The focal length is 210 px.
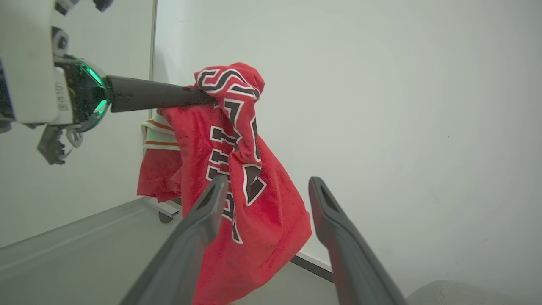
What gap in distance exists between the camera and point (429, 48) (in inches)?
19.73

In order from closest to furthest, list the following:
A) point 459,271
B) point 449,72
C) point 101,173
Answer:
1. point 449,72
2. point 459,271
3. point 101,173

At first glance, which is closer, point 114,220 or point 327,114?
point 327,114

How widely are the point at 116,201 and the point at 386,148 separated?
3.279ft

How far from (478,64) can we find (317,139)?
43.7cm

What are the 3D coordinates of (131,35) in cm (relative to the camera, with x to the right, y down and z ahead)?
(-46.1, -44.4, 66.6)

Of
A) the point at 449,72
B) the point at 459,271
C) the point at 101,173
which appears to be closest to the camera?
the point at 449,72

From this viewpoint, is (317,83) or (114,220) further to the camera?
(114,220)

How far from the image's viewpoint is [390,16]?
20.61 inches

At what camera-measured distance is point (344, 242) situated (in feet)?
0.234

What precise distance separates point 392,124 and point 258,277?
57.9 cm

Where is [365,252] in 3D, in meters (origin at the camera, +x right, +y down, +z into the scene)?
(0.031, 0.028, 0.067)

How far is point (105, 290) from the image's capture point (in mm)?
600

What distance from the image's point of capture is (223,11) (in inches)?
29.11

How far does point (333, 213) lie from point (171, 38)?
3.551 feet

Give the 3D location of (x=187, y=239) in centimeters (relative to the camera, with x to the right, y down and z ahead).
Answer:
(-2.9, 2.5, 7.3)

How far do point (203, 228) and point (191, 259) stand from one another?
0.54 inches

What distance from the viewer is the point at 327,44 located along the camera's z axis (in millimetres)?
610

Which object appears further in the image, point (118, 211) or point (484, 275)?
point (118, 211)

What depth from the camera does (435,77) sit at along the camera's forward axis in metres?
0.509

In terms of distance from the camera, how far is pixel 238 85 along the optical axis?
16.0 cm

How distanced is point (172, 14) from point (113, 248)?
97.3 cm

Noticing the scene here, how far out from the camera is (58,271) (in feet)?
2.048
